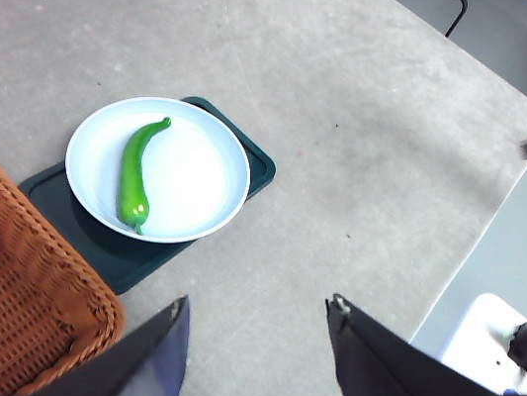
Question: Forward gap along the gripper's axis between gripper tips and the plate at pixel column 204, row 170? Use a full sentence.
Answer: To be level with the plate at pixel column 204, row 170, the gripper must still advance 419 mm.

Question: Looking down from my wrist, is the plate at pixel column 204, row 170 off to my left?
Answer: Yes.

